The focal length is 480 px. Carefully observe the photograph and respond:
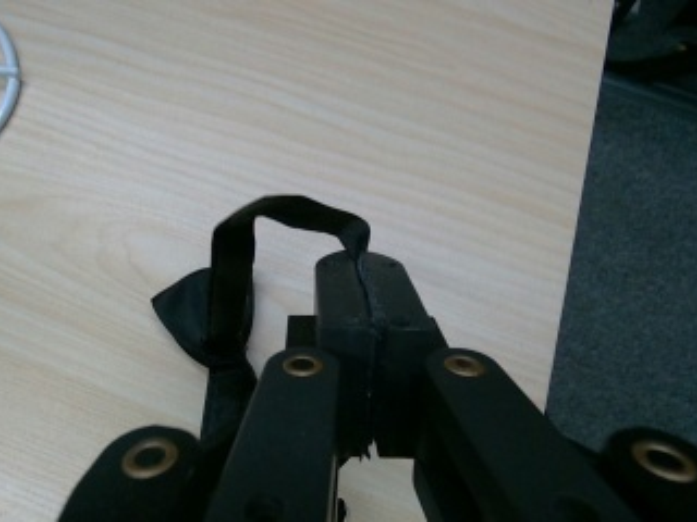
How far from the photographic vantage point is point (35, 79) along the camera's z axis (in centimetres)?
25.2

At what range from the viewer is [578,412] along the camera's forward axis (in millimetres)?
885

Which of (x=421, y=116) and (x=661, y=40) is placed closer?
(x=421, y=116)

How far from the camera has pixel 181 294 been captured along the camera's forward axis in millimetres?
213

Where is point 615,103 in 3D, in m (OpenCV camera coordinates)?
(0.615, -0.366, 1.140)

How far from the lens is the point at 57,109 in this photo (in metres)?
0.246

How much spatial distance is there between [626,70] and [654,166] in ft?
0.773

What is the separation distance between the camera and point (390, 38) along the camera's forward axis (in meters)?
0.291

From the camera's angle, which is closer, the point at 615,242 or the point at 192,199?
the point at 192,199

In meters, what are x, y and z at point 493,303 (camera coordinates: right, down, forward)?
(0.070, 0.021, 0.238)

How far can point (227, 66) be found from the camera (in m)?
0.270

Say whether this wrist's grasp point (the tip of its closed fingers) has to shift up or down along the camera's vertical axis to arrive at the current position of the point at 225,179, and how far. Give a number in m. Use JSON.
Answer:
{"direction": "up", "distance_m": 0.049}

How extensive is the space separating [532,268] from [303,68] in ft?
0.555

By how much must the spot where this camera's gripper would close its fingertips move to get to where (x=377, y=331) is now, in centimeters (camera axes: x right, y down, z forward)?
(0.5, 0.6, -3.1)

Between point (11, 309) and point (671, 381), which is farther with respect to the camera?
point (671, 381)

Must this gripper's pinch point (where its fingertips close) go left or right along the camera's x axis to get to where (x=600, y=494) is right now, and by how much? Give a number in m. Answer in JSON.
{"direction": "right", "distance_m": 0.026}

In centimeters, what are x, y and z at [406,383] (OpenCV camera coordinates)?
(1.0, 2.1, 8.1)

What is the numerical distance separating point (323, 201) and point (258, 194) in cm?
3.4

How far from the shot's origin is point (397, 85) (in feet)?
0.913

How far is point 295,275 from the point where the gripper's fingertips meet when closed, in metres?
0.119

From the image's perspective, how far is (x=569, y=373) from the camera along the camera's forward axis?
35.77 inches

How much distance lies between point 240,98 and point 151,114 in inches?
1.96

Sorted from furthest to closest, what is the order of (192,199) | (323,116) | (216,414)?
(323,116) > (192,199) > (216,414)

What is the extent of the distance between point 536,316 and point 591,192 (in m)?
0.932

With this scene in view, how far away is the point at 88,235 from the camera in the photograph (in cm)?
22.3

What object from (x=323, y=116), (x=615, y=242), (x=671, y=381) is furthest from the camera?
(x=615, y=242)

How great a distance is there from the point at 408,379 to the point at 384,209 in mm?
174
